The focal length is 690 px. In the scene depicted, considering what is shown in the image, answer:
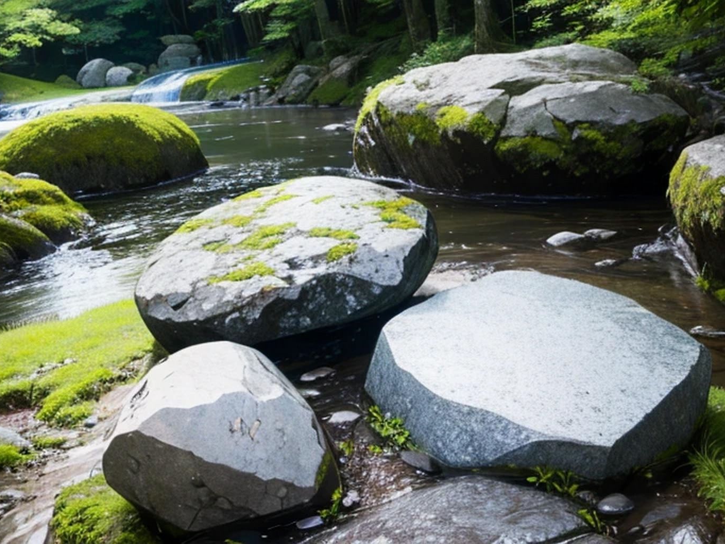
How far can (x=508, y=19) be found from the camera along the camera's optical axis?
20.4 metres

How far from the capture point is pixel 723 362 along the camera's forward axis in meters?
4.48

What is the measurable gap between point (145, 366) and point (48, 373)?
78 centimetres

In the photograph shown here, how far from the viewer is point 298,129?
19.4m

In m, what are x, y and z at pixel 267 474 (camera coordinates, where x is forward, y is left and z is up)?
(3.26, 0.45, -0.96)

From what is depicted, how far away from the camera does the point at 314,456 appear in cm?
345

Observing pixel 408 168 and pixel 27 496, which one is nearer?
pixel 27 496

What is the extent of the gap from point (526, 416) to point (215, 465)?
4.92 feet

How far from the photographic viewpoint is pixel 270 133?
63.0 feet

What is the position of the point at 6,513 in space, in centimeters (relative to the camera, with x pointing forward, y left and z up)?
(365, 190, -129)

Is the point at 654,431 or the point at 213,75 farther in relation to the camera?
the point at 213,75

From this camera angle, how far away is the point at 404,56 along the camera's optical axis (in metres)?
24.0

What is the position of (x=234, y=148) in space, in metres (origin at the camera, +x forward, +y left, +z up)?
(17.14, 3.20, 3.09)

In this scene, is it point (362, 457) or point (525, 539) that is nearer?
point (525, 539)

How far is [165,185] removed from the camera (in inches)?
523

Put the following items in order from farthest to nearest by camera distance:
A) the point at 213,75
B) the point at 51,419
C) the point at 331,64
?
the point at 213,75 > the point at 331,64 > the point at 51,419

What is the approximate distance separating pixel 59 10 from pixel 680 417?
48766 mm

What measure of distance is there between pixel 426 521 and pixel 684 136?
738 cm

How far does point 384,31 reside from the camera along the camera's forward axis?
91.5ft

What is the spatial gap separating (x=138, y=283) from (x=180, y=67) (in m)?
38.4

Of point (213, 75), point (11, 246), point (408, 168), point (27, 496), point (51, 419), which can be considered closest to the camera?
point (27, 496)

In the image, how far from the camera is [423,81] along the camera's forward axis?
11.1 m

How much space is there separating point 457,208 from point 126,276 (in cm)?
442
